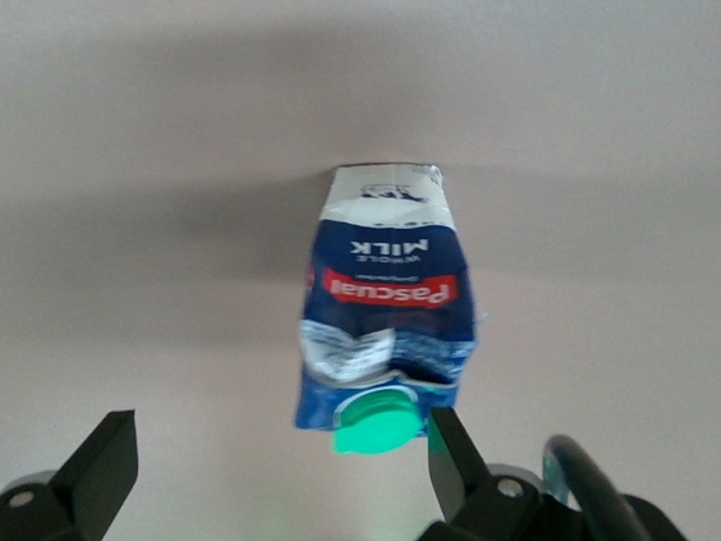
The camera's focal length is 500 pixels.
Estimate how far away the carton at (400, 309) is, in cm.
19.9
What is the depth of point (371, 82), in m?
0.332
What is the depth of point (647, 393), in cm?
41.5
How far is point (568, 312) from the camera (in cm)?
39.0
